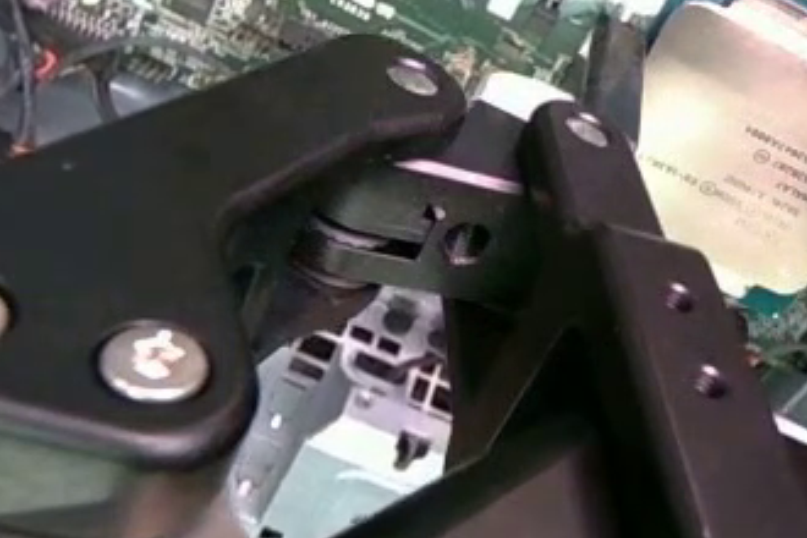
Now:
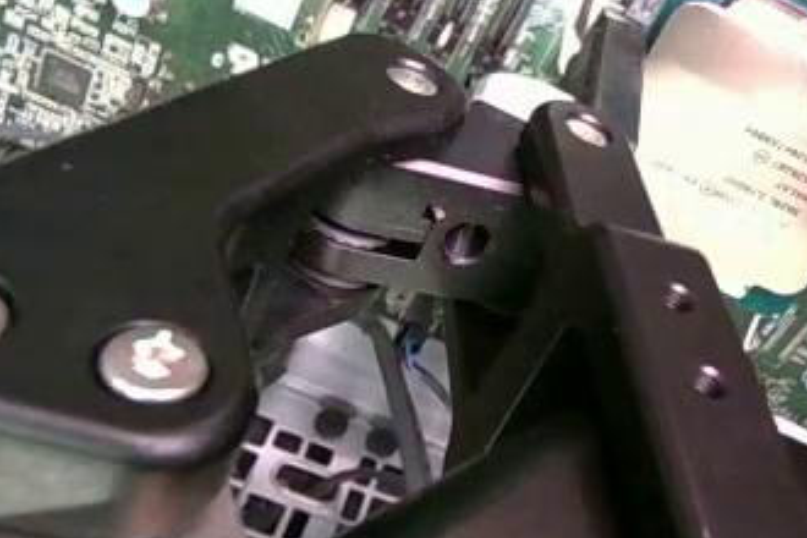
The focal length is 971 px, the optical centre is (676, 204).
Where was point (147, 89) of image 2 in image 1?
[265, 6]
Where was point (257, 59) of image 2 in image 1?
out of view
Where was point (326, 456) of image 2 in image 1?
[395, 348]
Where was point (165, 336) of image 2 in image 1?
on the gripper
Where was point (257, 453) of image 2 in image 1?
[337, 342]
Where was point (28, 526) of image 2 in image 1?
on the gripper
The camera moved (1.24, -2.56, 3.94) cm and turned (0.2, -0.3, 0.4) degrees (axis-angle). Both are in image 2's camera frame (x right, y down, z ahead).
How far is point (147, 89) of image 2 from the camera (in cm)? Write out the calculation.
In image 1: (265, 6)
Lens distortion: small
Corrected for the turn = (265, 6) rotated by (-0.2, 0.3, -0.4) degrees = (270, 13)
Shift in x = 270 - 147 = 123 px
Pixels from centre = 270 - 676 = -406 px
Depth = (focal length * move right - pixels from centre * move ahead) / shift = (971 * 1.24 - (-406) * 3.94) / 123 = (1204.04 - (-1599.64)) / 123 = 2803.68 / 123 = 22.8 cm
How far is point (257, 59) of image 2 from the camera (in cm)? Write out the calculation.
In image 1: out of view, so can't triangulate
Depth ≈ 22.3 cm
